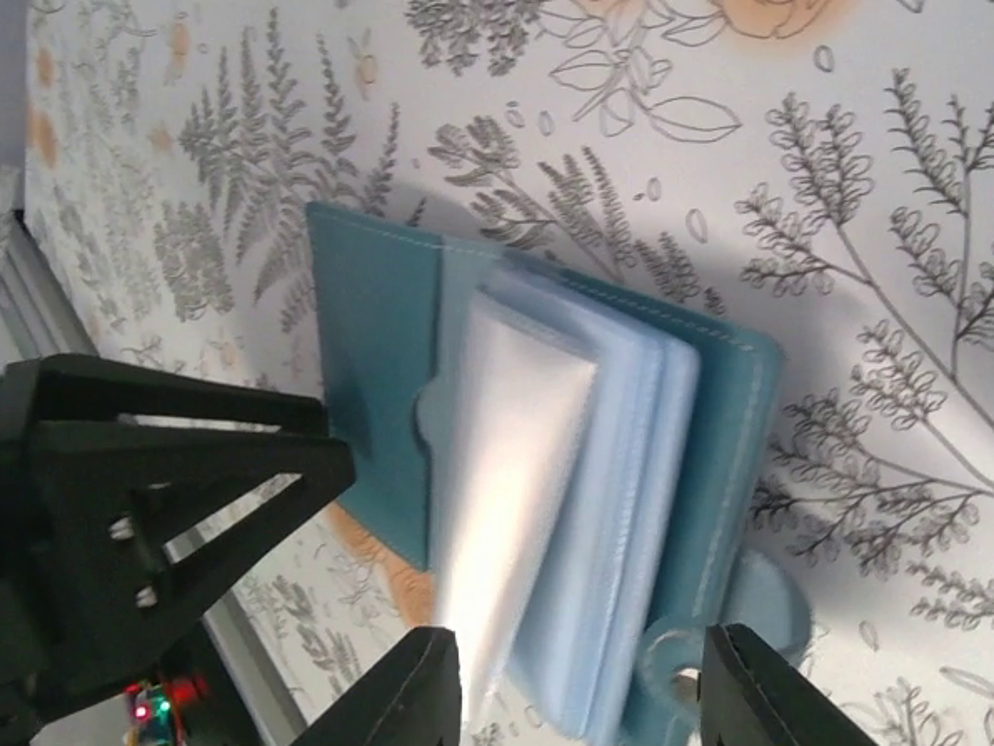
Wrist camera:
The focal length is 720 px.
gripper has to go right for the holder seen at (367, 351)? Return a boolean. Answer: False
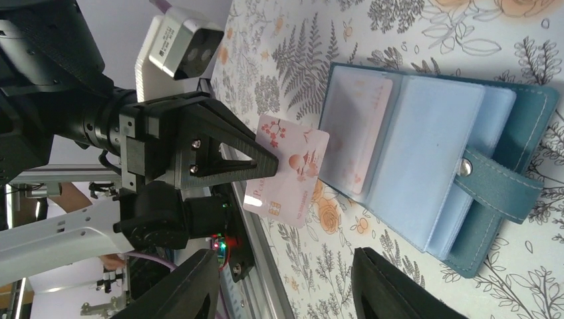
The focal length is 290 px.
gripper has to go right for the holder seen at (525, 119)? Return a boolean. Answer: True
